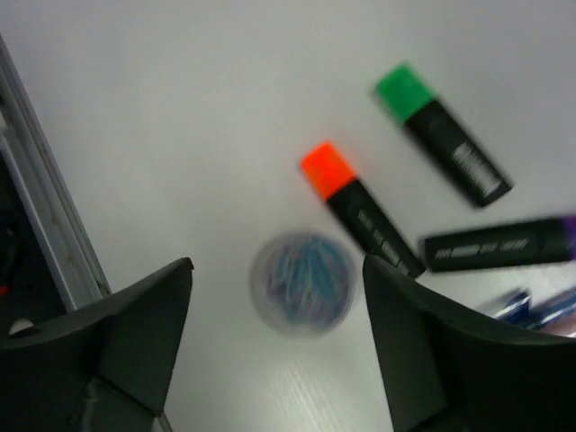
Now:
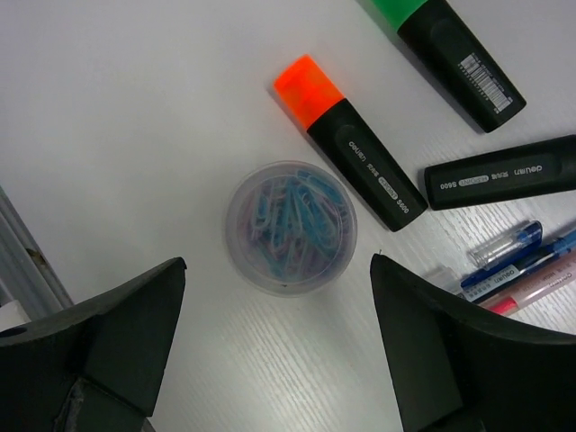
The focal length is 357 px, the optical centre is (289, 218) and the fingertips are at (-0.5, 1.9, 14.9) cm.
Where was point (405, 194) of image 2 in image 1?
[406, 258]
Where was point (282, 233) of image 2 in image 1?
[296, 286]
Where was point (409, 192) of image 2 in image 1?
[409, 256]
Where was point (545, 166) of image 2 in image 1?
[530, 241]
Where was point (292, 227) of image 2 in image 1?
[304, 282]
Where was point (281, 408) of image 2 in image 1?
out of view
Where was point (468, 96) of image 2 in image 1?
[461, 179]
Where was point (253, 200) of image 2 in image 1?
[274, 258]
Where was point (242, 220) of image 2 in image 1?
[265, 274]
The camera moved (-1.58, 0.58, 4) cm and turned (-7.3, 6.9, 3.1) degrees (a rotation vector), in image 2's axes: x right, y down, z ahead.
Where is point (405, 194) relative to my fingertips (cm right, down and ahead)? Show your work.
In image 1: (406, 258)
Lens distortion: small
Corrected for the turn = (406, 258) rotated by (7.3, -6.9, -3.1) degrees = (360, 207)
Shift in x = 360 - 405 = -45 px
Pixels from centre = 360 - 289 = 71 px
Depth = (focal length · move right - pixels from centre · move ahead) / shift = (357 · (-1.58) - 71 · 4) / (-45) = (-564.06 - 284) / (-45) = -848.06 / (-45) = 18.8 cm
Right of the camera = (x - centre x) · depth / focal length = (405 - 289) · 18.8 / 357 = 6.1 cm
Down from the camera = (y - centre y) · depth / focal length = (194 - 218) · 18.8 / 357 = -1.3 cm
From the fingertips = (right, down, depth) - fingertips = (6.1, -1.3, 18.8) - (-0.5, 1.9, 14.9) = (6.6, -3.2, 3.9) cm
Would the fingertips close on that exact spot? no
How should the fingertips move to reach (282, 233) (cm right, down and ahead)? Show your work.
In image 1: (296, 286)
Lens distortion: small
Corrected for the turn = (296, 286) rotated by (7.3, -6.9, -3.1) degrees = (255, 241)
Shift in x = 255 - 282 = -27 px
Pixels from centre = 255 - 289 = -34 px
Depth = (focal length · move right - pixels from centre · move ahead) / shift = (357 · (-1.58) - (-34) · 4) / (-27) = (-564.06 - (-136)) / (-27) = -428.06 / (-27) = 15.9 cm
Right of the camera = (x - centre x) · depth / focal length = (282 - 289) · 15.9 / 357 = -0.3 cm
Down from the camera = (y - centre y) · depth / focal length = (233 - 218) · 15.9 / 357 = 0.7 cm
From the fingertips = (right, down, depth) - fingertips = (-0.3, 0.7, 15.9) - (-0.5, 1.9, 14.9) = (0.2, -1.2, 1.0) cm
Would the fingertips close on that exact spot? no
